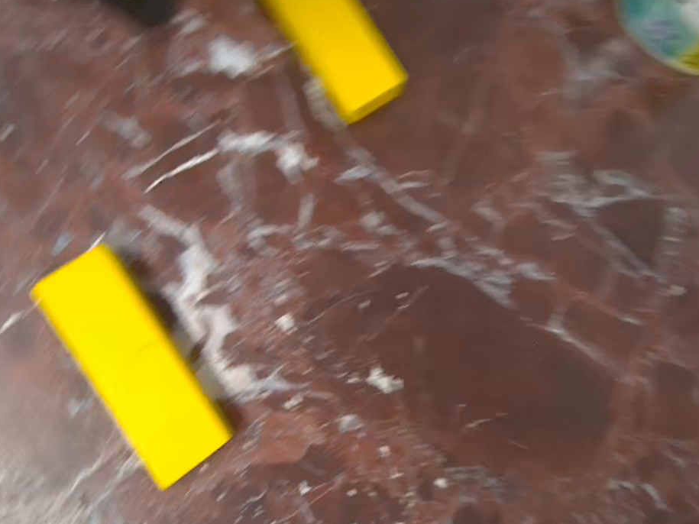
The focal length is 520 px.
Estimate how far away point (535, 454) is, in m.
0.250
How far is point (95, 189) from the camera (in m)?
0.223
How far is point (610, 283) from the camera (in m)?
0.270
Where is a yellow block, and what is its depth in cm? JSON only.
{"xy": [92, 302], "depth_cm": 20.5}
